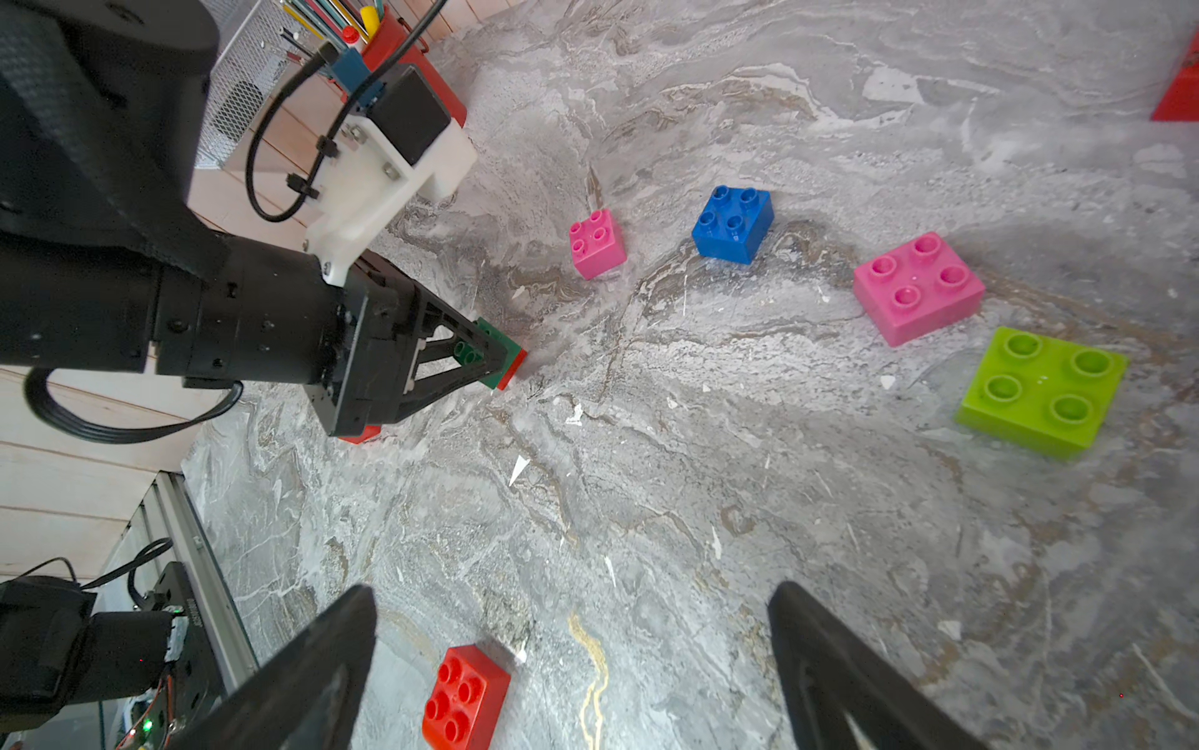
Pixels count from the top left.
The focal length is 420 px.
The smaller-looking pink brick appears at a camera distance of 11.0 inches.
The span of the smaller-looking pink brick from edge to edge is 1.4 inches.
